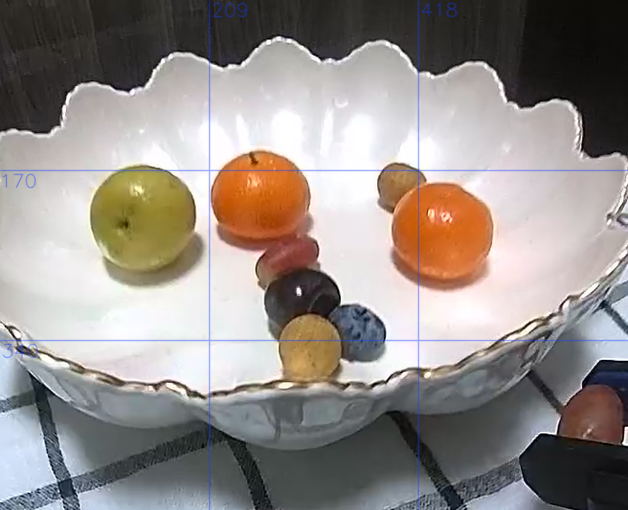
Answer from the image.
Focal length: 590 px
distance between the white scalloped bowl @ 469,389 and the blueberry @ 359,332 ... 6.4 cm
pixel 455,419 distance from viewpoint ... 20.3 cm
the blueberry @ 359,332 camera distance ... 21.2 cm
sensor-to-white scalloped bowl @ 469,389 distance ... 15.4 cm
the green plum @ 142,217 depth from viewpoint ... 24.4 cm
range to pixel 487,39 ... 75.6 cm
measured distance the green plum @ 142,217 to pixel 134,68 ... 38.9 cm
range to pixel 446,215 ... 24.5 cm
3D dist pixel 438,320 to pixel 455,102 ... 14.6 cm
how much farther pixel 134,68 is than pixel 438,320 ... 33.4 cm
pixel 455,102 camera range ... 32.3 cm
